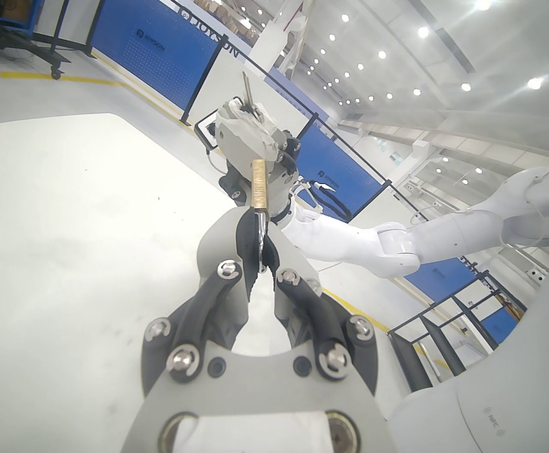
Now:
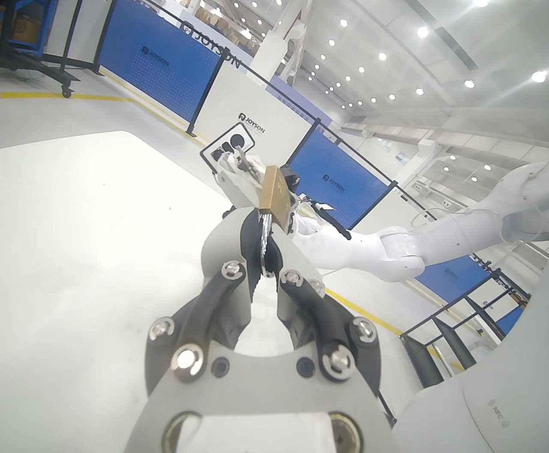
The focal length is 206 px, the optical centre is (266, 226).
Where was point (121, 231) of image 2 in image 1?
[105, 220]
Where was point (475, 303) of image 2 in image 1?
[461, 304]
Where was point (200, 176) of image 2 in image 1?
[194, 166]
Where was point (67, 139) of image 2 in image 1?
[51, 118]
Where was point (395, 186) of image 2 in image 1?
[389, 185]
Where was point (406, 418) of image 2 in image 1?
[398, 419]
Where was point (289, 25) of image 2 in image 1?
[290, 16]
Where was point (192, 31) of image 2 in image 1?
[190, 16]
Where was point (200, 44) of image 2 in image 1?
[198, 30]
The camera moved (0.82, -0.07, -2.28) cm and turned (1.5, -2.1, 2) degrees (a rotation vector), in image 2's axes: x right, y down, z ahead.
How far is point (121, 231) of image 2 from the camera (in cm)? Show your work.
Match in image 1: (105, 220)
Lens distortion: small
With the camera's turn undone = (105, 220) rotated by (-1.5, 2.1, -2) degrees = (117, 231)
Shift in x = 117 - 121 = -4 px, too small to triangulate
Depth ≈ 34.8 cm
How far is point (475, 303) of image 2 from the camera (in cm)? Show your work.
Match in image 1: (461, 304)
Lens distortion: too large to triangulate
Depth ≈ 169.6 cm
